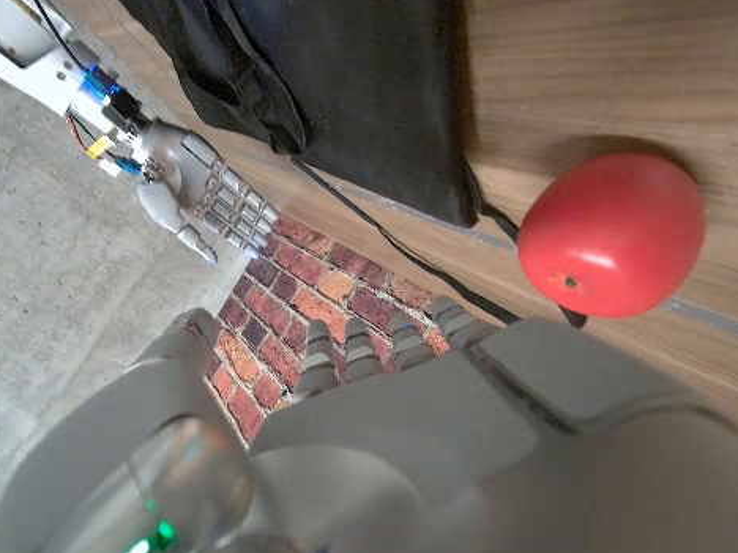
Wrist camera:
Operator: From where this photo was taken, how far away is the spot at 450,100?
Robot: approx. 0.222 meters
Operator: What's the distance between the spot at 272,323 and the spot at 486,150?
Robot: approx. 0.695 meters
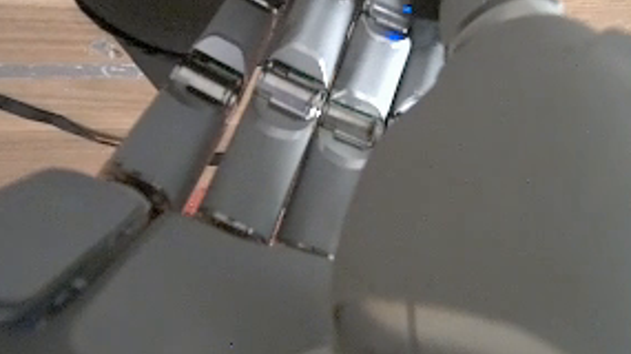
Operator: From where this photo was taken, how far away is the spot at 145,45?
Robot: approx. 0.358 meters
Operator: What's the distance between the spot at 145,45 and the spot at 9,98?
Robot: approx. 0.131 meters
